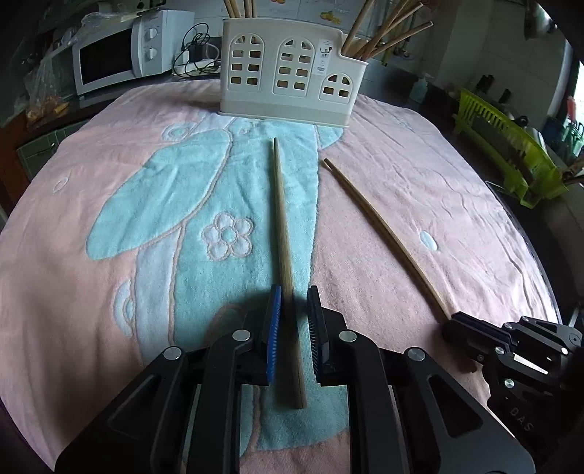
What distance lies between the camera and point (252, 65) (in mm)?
220

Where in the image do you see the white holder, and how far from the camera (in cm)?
(288,73), 23.2 cm

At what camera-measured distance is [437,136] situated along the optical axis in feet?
1.353

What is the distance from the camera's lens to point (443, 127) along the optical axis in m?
0.629

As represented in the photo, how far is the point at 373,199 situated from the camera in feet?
0.659

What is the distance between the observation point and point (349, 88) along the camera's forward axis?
253 mm

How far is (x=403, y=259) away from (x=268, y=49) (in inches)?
10.80

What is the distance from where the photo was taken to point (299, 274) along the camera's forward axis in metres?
0.141

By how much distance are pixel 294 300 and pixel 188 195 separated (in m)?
0.117

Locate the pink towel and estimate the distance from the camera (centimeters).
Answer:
(420, 153), 30.2 centimeters

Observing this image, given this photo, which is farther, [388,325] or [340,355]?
[388,325]

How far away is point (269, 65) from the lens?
0.725 feet

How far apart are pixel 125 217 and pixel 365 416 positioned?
19.2 centimetres

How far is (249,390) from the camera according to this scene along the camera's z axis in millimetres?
94

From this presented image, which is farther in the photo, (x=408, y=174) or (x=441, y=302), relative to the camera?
(x=408, y=174)

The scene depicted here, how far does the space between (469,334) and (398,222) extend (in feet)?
0.379

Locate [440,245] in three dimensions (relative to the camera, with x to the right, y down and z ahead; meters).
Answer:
(0.137, 0.009, 0.180)

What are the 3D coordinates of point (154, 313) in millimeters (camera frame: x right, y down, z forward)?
(-81, 45, 108)

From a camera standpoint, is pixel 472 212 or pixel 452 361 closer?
pixel 452 361
